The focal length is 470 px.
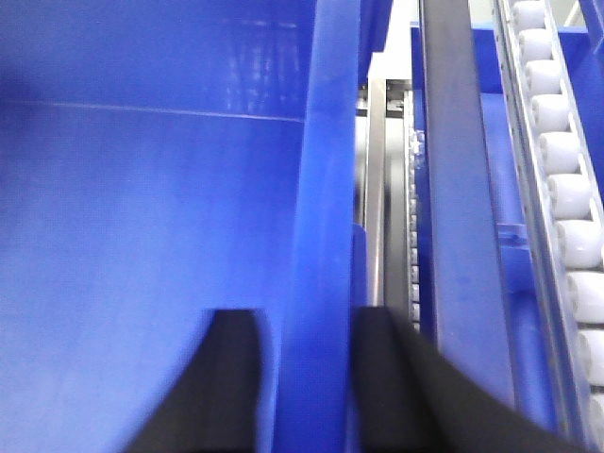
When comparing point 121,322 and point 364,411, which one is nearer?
point 364,411

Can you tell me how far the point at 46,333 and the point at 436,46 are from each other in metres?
0.324

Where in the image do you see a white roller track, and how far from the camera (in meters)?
(566, 189), 0.320 meters

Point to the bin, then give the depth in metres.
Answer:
(141, 189), 0.316 metres

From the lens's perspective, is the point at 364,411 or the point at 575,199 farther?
the point at 575,199

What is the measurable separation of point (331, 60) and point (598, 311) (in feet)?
0.722

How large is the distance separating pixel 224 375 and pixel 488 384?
19.0 centimetres

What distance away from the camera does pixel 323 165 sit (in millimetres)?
161

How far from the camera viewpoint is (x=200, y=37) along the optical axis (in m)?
0.273

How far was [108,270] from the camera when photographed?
292mm

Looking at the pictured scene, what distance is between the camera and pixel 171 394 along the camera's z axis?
0.081m

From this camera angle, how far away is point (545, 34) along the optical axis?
39.4 cm

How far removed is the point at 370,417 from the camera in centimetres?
8.1

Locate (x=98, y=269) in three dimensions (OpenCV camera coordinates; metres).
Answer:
(-0.124, 0.034, 0.293)

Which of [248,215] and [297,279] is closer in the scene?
[297,279]

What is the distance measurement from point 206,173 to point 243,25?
4.03 inches

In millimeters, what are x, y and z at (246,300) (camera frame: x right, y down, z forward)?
(-32, 52, 284)

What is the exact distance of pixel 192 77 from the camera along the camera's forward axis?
30.7 centimetres

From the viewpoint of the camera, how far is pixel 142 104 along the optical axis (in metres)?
0.340
